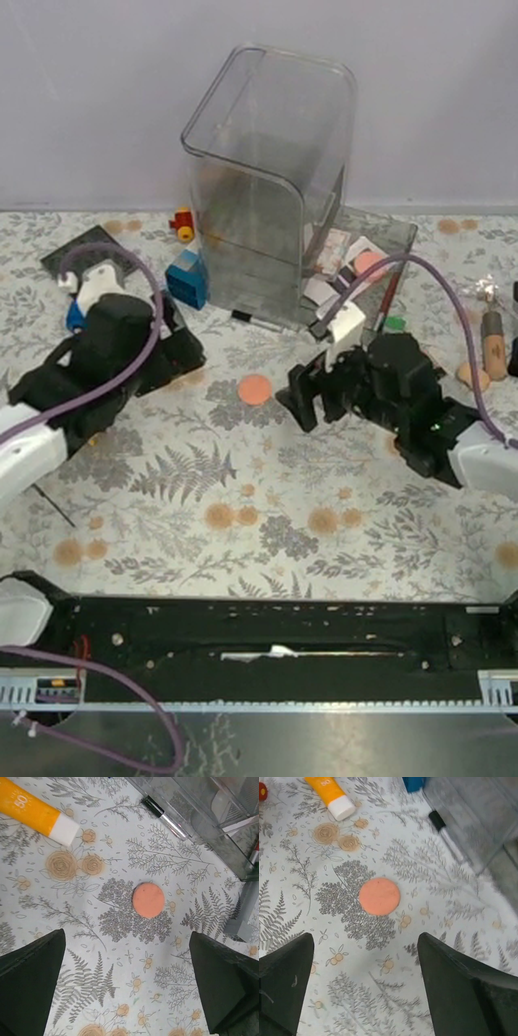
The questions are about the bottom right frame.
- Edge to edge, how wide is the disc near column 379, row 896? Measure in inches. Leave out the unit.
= 2.1
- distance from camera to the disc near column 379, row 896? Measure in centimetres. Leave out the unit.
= 30.0
